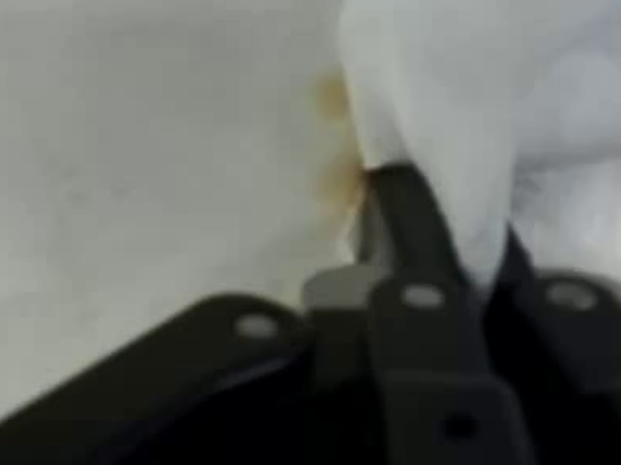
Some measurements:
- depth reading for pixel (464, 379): 4.3 in
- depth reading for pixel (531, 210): 6.7 in
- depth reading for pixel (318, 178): 6.7 in
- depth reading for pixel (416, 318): 4.9 in
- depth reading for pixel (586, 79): 6.3 in
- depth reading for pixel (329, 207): 6.8 in
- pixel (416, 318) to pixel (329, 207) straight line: 2.0 in
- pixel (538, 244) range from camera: 6.8 in
